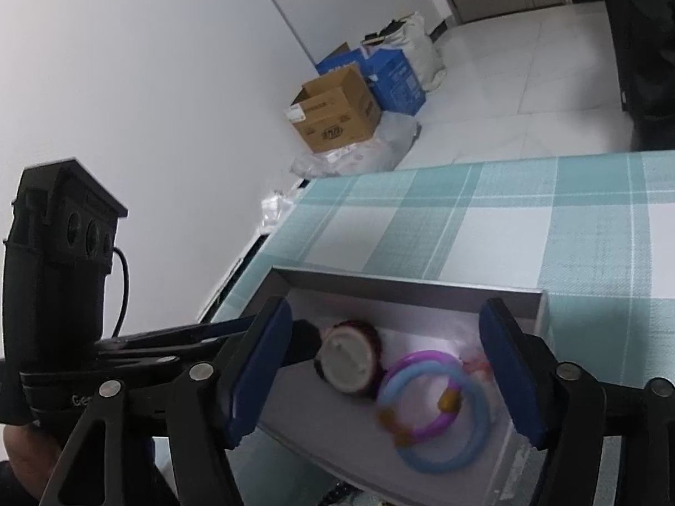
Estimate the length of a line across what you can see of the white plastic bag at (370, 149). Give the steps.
Physical span ~ 43.5 cm
Edges: (312, 179), (419, 125)
Span in the image = sqrt((419 - 312)**2 + (179 - 125)**2) = 120 px
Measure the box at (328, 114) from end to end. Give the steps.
Physical span ~ 29.2 cm
Edges: (298, 131), (371, 93)
Span in the image = sqrt((371 - 298)**2 + (131 - 93)**2) = 82 px
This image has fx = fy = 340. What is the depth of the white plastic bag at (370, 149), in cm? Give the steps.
Depth = focal length * physical span / span in the image = 340 * 43.5 / 120 = 123.2 cm
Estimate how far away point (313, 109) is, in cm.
110.8
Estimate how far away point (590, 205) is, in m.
0.214
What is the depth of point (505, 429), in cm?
13.8
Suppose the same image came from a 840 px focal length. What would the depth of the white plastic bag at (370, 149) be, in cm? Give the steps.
Depth = focal length * physical span / span in the image = 840 * 43.5 / 120 = 304.5 cm
